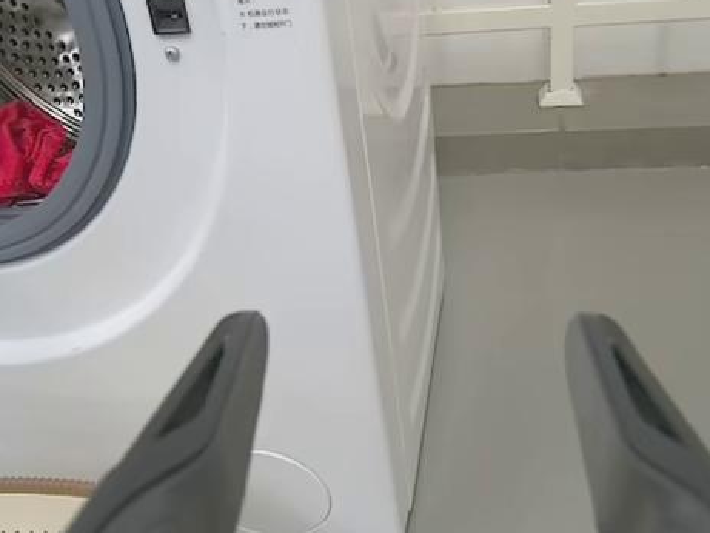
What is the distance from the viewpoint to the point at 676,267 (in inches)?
39.30

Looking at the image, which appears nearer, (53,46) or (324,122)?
(324,122)

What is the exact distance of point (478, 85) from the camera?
4.788 feet

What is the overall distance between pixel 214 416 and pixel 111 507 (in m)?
0.016

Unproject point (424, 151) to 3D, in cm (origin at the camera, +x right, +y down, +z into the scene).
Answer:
(7.3, -12.3, 81.1)

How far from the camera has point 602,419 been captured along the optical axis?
0.092 meters

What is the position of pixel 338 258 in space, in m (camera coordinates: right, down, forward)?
(-0.012, -0.006, 0.498)

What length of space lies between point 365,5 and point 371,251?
6.42 inches

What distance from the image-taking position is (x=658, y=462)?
8.1cm

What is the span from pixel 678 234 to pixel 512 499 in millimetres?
550

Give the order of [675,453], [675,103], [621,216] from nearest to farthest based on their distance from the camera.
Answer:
[675,453] → [621,216] → [675,103]

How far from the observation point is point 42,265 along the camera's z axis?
1.875 feet

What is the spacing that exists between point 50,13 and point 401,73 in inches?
17.27

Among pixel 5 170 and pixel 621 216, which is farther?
pixel 621 216

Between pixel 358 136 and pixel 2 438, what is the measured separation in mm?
416

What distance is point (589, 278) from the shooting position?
39.39 inches

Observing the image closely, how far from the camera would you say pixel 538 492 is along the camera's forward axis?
2.324 feet

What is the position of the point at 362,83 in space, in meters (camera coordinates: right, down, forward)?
(0.004, -0.117, 0.485)

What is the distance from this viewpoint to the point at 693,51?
1.381m

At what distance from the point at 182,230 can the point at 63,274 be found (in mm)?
111

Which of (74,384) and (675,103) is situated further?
(675,103)

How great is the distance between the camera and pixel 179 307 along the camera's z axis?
54.2 centimetres

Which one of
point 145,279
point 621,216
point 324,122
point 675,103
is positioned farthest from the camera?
point 675,103
